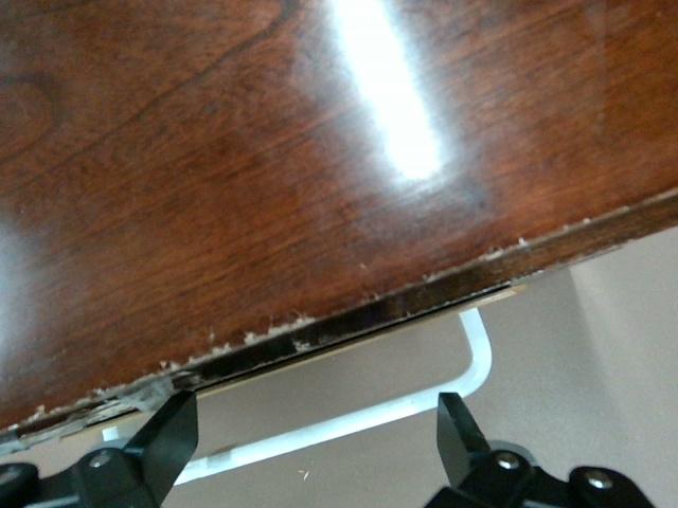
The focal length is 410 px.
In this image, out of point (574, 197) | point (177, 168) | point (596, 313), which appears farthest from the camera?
point (596, 313)

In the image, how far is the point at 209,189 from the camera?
0.406ft

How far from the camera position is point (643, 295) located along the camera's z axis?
286mm

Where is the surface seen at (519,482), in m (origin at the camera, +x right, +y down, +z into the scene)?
(0.042, 0.053, 0.097)

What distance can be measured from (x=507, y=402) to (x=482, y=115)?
24.2 centimetres

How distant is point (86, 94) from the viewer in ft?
0.46

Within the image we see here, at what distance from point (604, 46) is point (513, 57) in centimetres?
2.3

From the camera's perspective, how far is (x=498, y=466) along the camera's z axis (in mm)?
103

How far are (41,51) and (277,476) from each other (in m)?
0.30

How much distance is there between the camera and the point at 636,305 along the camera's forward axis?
28.5 cm

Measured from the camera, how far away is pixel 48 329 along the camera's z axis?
0.415 feet

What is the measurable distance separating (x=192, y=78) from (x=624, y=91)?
125 mm

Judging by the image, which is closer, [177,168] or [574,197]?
[574,197]

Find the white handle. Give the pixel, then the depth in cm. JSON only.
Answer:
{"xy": [350, 422], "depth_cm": 30.8}

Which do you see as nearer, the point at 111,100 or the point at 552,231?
the point at 552,231

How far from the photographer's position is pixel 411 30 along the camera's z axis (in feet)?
0.39

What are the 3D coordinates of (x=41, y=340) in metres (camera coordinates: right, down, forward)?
(-0.093, 0.025, 0.126)

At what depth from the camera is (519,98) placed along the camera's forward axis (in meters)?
0.11
